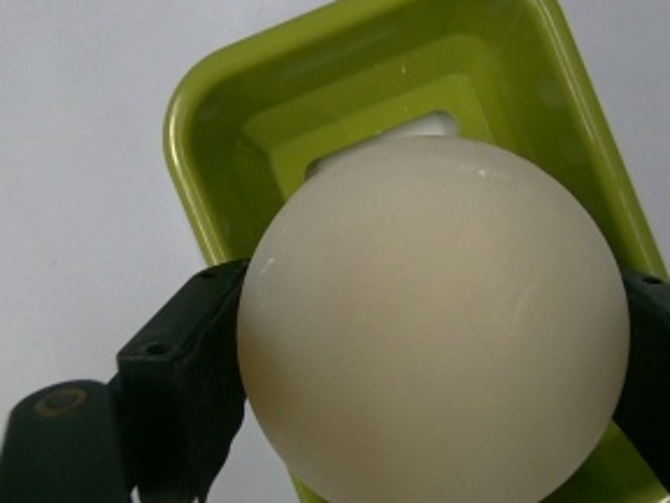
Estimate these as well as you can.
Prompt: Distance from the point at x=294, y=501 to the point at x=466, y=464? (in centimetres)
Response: 8.9 cm

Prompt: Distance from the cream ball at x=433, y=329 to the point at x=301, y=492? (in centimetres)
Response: 6.1 cm

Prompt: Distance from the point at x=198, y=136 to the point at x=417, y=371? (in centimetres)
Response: 7.3 cm

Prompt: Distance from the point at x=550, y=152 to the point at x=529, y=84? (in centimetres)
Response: 1.7 cm

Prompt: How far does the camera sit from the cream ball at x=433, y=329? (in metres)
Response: 0.073 m

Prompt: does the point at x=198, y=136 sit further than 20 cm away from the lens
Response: no

